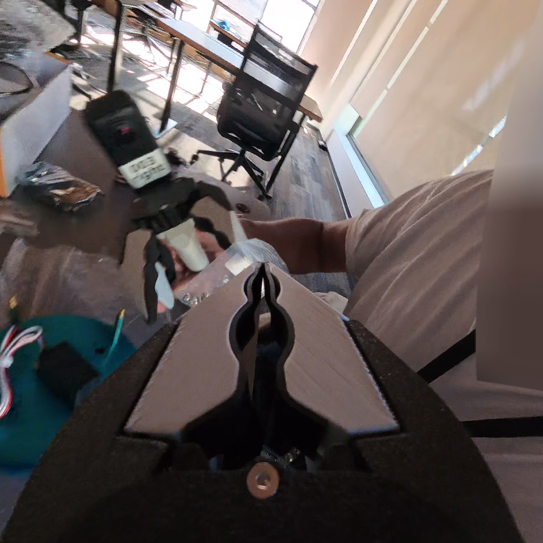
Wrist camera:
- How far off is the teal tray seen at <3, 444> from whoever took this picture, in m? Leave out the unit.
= 0.177
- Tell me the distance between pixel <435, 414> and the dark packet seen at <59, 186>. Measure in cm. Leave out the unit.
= 49.3
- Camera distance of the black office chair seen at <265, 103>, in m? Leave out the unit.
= 2.092
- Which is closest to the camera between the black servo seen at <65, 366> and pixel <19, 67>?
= black servo seen at <65, 366>
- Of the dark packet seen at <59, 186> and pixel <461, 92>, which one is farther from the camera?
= pixel <461, 92>
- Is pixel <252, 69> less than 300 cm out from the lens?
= Yes.
